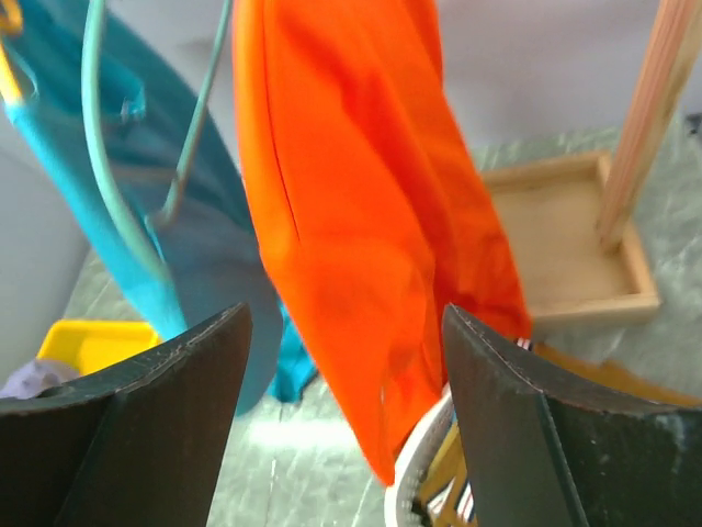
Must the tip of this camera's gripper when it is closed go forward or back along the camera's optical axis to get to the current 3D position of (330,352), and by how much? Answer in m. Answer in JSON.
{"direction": "forward", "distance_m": 0.058}

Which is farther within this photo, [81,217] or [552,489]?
[81,217]

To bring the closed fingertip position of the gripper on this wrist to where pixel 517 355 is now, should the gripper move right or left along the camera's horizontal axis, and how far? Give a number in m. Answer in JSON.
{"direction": "right", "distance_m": 0.041}

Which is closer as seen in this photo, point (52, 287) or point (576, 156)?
point (576, 156)

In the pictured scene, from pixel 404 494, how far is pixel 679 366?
343mm

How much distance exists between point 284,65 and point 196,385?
14.0 cm

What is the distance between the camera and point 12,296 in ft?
2.653

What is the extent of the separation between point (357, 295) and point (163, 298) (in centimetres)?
14.4

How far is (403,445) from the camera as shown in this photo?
456 millimetres

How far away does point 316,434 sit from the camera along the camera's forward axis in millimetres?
578

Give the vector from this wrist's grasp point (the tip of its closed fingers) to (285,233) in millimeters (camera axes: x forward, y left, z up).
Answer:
(37, 27, 31)

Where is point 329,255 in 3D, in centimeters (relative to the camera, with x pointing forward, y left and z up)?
(20.3, 1.4, 0.3)

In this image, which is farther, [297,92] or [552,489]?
[297,92]

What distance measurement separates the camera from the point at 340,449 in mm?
559

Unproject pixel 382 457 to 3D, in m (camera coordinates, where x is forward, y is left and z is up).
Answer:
(0.225, -0.012, -0.103)

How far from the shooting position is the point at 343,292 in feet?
0.695

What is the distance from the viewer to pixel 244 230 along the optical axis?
364mm

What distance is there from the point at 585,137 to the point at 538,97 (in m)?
0.106

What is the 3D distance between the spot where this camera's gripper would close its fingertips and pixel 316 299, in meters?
0.051

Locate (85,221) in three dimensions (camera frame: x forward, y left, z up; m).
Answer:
(0.265, 0.171, 0.025)

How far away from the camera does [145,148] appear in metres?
0.369

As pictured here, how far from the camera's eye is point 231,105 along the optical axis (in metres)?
0.730

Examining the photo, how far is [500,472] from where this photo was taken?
88 millimetres

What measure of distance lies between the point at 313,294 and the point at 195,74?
24.19 inches

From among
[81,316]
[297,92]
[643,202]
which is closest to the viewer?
[297,92]

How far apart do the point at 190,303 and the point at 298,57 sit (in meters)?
0.184

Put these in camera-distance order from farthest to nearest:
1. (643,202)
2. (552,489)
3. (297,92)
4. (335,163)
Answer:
(643,202), (335,163), (297,92), (552,489)
